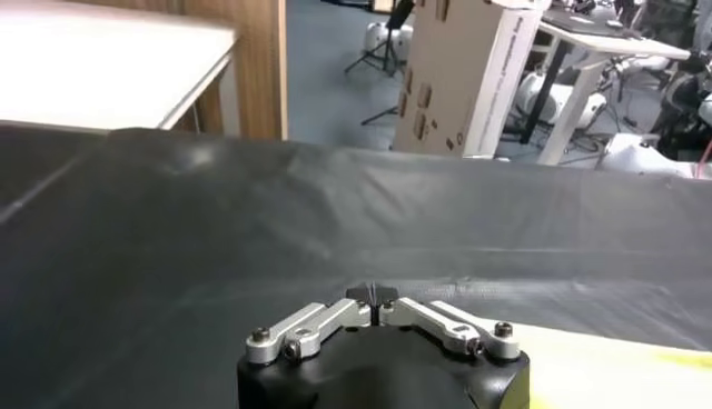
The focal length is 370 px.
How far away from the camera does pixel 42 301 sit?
0.23 metres

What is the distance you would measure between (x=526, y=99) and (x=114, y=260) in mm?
2965

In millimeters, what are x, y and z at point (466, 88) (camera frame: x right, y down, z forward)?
(334, -354, 1102)

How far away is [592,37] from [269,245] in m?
1.32

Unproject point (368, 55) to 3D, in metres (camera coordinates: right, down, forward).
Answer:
(0.118, -1.430, 3.465)

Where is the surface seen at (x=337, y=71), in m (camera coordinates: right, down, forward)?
(-0.162, -1.159, 3.162)

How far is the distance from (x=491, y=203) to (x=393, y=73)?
311.9 cm

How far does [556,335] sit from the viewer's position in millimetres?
251

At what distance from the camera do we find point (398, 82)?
3.11 metres

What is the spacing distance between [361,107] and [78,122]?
7.545 ft

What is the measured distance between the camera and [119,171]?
0.34 metres

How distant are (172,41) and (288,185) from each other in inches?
22.37

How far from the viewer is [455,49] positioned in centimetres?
116.2

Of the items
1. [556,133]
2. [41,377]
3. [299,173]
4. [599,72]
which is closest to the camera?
[41,377]

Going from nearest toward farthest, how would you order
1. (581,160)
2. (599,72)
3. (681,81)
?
1. (599,72)
2. (681,81)
3. (581,160)

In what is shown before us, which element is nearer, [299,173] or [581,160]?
[299,173]

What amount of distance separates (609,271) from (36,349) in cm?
41.2

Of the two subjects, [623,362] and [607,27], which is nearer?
[623,362]

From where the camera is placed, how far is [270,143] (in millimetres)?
414

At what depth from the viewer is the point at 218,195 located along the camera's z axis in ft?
1.10

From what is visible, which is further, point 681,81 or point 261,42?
point 681,81

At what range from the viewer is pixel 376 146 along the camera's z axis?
218.2 cm

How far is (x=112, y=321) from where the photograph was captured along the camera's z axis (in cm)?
22.5
